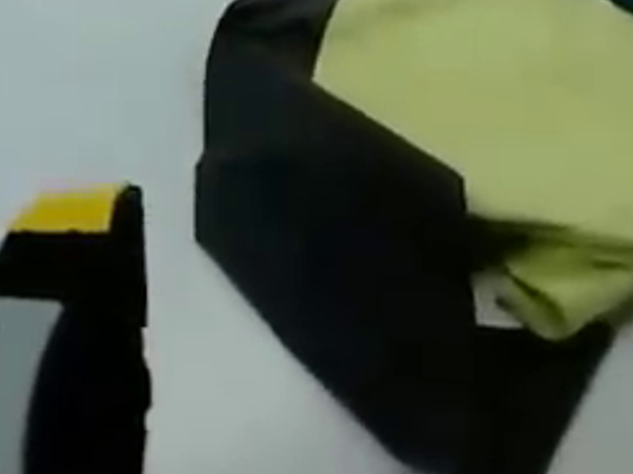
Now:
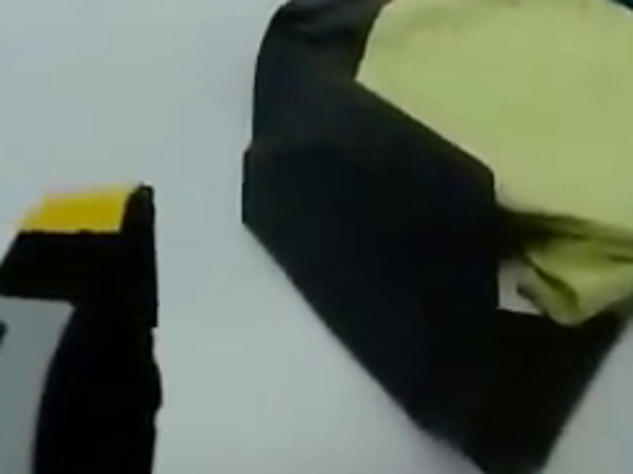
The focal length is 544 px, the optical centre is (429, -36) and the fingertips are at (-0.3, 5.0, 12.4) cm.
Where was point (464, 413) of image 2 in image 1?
[447, 443]
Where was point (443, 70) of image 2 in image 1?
[406, 66]
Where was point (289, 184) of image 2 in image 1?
[244, 197]
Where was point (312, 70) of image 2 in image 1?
[266, 72]
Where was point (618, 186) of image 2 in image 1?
[598, 188]
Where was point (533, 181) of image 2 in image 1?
[507, 186]
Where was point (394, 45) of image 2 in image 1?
[353, 40]
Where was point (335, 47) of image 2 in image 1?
[290, 45]
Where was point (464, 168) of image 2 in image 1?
[431, 174]
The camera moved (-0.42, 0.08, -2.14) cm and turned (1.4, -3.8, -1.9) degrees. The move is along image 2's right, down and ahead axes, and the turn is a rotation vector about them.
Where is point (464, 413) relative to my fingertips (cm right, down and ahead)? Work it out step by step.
Match in image 1: (447, 443)
Lens distortion: too large to triangulate
Estimated depth ≈ 15.4 cm
Right of the camera ≈ 1.3 cm
Down from the camera ≈ 17.1 cm
From the fingertips = (right, down, depth) - fingertips = (1.3, 17.1, 15.4) - (-0.3, 5.0, 12.4) = (1.6, 12.1, 3.0) cm
Between the fingers? no
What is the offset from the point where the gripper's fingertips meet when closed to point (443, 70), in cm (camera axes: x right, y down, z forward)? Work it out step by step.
Match in image 1: (406, 66)
Lens distortion: too large to triangulate
Estimated depth ≈ 34.4 cm
Right of the camera = (x - centre x) · depth / focal length = (443 - 429) · 34.4 / 544 = 0.9 cm
Down from the camera = (y - centre y) · depth / focal length = (70 - (-36)) · 34.4 / 544 = 6.7 cm
From the fingertips = (right, down, depth) - fingertips = (0.9, 6.7, 34.4) - (-0.3, 5.0, 12.4) = (1.2, 1.7, 22.0) cm
Between the fingers? no
